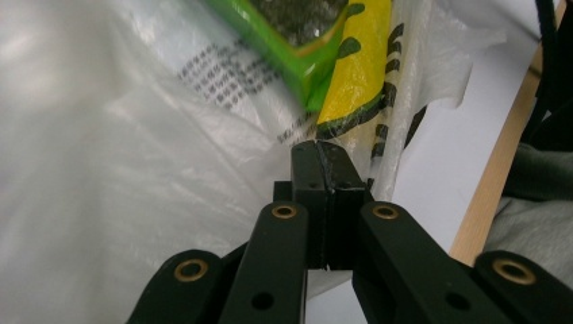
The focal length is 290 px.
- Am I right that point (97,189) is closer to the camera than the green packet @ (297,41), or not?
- Yes.
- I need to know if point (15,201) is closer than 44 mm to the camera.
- No.
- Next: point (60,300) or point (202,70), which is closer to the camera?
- Point (60,300).
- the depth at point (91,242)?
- Approximately 105 mm.
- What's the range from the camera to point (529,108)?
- Approximately 219 mm.
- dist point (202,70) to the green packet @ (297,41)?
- Approximately 47 mm.
